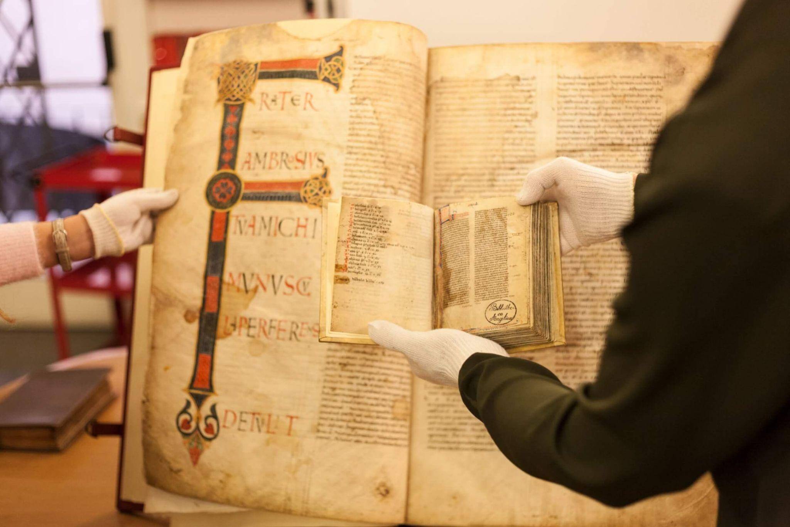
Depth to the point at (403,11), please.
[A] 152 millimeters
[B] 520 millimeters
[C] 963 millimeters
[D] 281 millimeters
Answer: C
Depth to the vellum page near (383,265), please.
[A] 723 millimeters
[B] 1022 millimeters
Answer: A
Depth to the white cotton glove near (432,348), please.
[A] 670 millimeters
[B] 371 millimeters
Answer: A
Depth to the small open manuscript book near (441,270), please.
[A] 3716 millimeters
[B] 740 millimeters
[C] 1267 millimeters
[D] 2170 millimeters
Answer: B
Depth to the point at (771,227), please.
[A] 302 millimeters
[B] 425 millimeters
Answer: B
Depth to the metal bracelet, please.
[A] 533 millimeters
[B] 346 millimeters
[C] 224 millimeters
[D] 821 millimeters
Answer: D
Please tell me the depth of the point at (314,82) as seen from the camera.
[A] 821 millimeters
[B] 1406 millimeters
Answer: A
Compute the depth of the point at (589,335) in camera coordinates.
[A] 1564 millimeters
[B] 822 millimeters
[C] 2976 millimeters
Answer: B
